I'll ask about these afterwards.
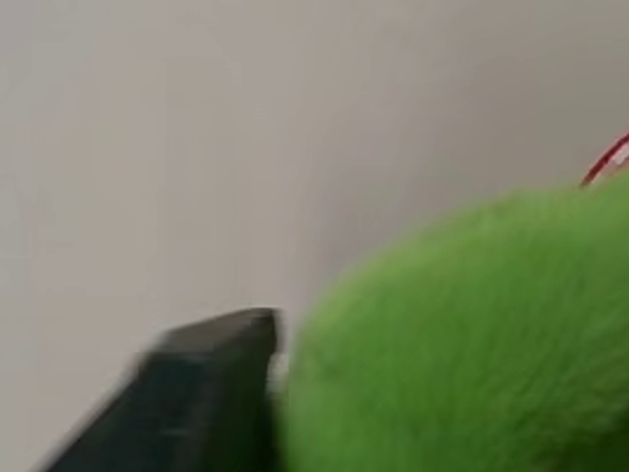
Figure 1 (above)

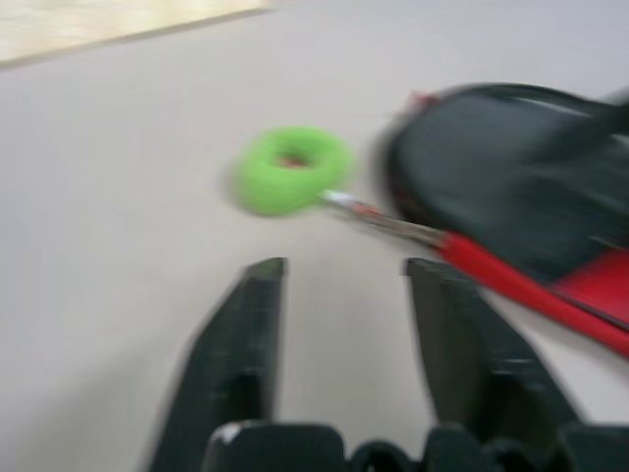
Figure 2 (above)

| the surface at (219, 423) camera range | 6.8 cm |
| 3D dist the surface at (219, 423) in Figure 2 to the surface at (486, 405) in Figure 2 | 5.0 cm |
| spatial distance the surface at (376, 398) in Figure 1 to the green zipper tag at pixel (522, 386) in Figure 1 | 1.5 cm |
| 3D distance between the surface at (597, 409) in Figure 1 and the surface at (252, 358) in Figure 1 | 3.4 cm |
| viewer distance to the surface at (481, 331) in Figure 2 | 7.4 cm |
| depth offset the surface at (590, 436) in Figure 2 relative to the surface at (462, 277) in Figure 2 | -3.1 cm |
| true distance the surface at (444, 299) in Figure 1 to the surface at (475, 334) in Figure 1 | 0.5 cm |
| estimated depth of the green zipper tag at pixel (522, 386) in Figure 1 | 8.5 cm |
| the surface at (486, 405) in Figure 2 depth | 7.4 cm |
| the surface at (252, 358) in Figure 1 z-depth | 9.2 cm |
